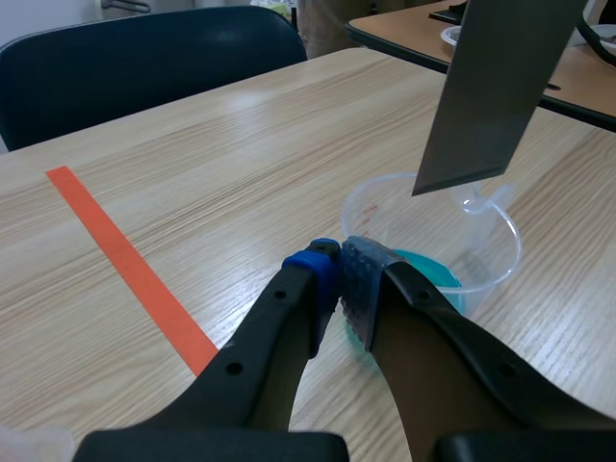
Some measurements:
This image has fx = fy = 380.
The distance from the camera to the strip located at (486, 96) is 11.6 cm.
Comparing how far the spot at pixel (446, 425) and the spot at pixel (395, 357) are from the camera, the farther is the spot at pixel (395, 357).
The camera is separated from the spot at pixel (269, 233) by 31.6 cm.
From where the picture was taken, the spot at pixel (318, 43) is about 113.7 cm away.
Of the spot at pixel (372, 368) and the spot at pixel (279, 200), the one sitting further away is the spot at pixel (279, 200).
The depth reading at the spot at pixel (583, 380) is 23.1 cm.
